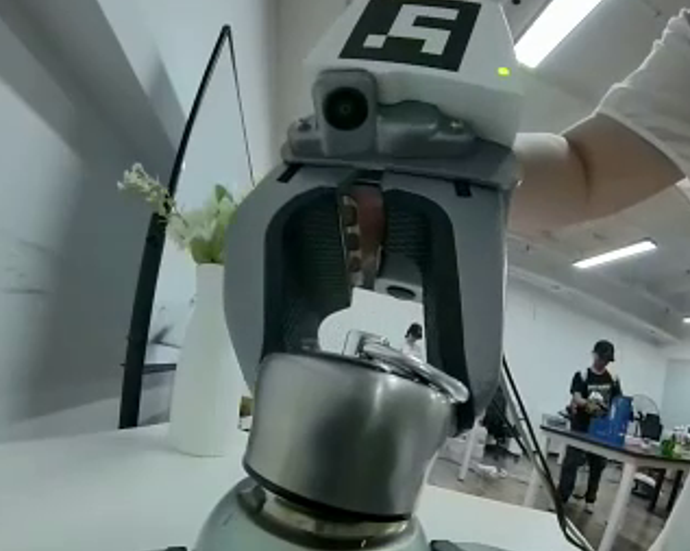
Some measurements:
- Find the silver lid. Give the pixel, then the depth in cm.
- (347,425), 7.1 cm
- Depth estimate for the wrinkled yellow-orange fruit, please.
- Wrinkled yellow-orange fruit not found.
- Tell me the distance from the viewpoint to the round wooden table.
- No round wooden table visible.
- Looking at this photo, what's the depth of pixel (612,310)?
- 515.3 cm.
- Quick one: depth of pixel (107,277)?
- 92.1 cm.
